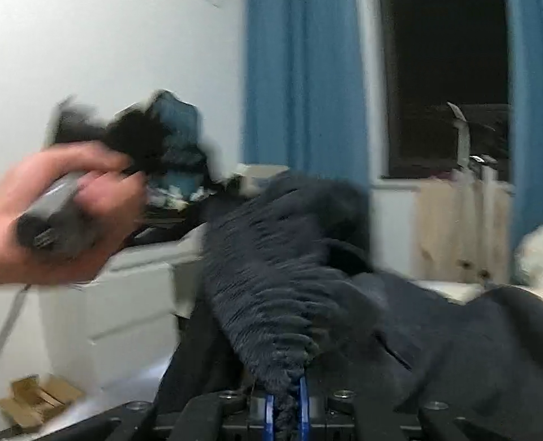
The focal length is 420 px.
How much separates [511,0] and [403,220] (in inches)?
47.75

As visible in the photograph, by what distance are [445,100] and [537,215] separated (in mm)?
709

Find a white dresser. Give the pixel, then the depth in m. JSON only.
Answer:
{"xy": [123, 303], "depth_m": 1.328}

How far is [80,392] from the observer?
4.191ft

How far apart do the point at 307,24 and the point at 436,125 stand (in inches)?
34.31

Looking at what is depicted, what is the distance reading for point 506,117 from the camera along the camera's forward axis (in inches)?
66.36

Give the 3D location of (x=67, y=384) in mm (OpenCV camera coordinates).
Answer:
(-769, 582, 1340)

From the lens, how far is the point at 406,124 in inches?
79.57

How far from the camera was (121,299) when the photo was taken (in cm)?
132.3

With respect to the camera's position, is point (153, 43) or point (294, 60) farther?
point (294, 60)

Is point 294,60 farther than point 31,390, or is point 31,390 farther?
point 294,60

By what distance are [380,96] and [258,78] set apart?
2.225ft

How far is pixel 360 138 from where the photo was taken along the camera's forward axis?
6.707ft

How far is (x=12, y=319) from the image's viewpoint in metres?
1.333

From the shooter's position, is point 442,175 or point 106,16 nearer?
point 106,16

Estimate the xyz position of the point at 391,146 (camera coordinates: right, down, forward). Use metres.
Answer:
(0.610, -0.392, 2.083)

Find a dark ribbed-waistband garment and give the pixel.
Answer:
[280, 281]

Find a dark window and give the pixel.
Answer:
(439,60)

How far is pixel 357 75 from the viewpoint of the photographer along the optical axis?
6.606 feet

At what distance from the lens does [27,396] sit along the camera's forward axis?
1310mm
